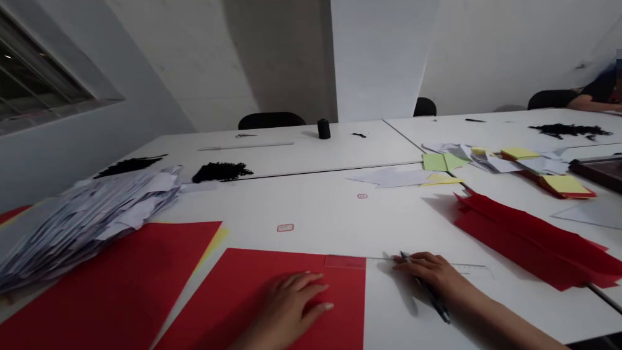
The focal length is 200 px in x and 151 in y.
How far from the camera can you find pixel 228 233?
0.48 m

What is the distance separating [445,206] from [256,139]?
0.88 metres

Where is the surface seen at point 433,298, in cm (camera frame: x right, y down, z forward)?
(18.6, 24.9, 25.2)

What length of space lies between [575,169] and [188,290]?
42.67 inches

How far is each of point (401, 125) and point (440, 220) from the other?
0.80 meters

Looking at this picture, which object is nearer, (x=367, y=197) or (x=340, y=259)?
(x=340, y=259)

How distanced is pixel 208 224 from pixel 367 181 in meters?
0.46

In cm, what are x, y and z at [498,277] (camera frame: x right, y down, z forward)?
(34.0, 24.6, 28.4)

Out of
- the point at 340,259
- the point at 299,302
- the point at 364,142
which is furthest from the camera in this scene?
the point at 364,142

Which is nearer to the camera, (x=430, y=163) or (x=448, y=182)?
(x=448, y=182)

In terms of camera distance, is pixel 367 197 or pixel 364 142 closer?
pixel 367 197

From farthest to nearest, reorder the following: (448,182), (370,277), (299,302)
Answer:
(448,182) → (370,277) → (299,302)

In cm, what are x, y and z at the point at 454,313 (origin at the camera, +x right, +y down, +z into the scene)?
(20.4, 26.3, 23.0)

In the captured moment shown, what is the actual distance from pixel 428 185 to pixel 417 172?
0.270 ft

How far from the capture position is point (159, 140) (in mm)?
1142

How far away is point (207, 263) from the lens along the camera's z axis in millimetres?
420

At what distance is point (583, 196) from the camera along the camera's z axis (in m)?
0.41

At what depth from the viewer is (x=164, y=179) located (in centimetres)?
57.2

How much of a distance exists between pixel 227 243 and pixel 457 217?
0.54 meters

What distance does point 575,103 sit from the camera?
1.05 m

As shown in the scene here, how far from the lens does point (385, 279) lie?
0.32 metres

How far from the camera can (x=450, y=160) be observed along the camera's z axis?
0.64 meters

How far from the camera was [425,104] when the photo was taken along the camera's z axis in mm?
1489
